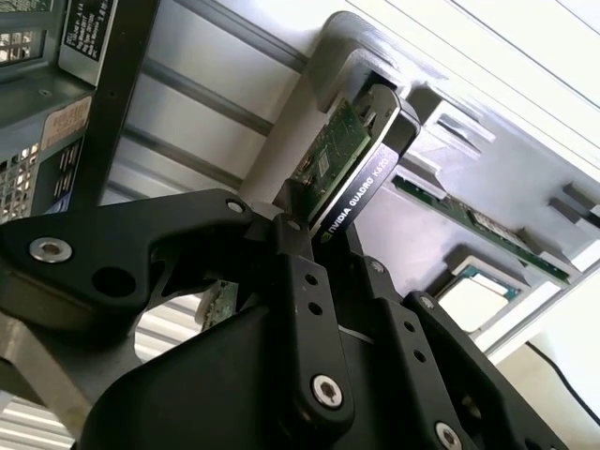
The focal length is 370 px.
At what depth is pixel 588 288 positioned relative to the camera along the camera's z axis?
268 millimetres

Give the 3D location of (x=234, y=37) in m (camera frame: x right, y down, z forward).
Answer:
(-0.032, -0.092, 0.182)

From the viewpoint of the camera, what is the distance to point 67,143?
0.570 ft

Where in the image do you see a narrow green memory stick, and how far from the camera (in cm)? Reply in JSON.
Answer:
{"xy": [479, 220], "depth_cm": 21.6}

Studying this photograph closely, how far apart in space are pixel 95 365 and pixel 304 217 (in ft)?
0.27

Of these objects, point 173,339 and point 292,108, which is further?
point 173,339

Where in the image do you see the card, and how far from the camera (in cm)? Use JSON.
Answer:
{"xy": [329, 159], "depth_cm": 13.4}

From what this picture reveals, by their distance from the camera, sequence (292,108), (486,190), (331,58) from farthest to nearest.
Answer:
(486,190) > (292,108) > (331,58)

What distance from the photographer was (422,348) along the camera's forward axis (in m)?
0.09

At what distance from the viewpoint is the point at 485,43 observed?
184 mm

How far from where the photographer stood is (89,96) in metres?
0.17

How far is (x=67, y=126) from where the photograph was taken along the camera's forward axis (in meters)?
0.17

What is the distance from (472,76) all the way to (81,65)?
19.3cm

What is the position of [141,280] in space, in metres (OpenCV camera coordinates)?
(-0.029, 0.011, 0.069)

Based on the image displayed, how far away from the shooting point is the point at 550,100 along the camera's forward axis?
199mm

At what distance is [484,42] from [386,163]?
0.381 ft

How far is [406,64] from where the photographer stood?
18.4cm

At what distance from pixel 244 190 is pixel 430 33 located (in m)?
0.13
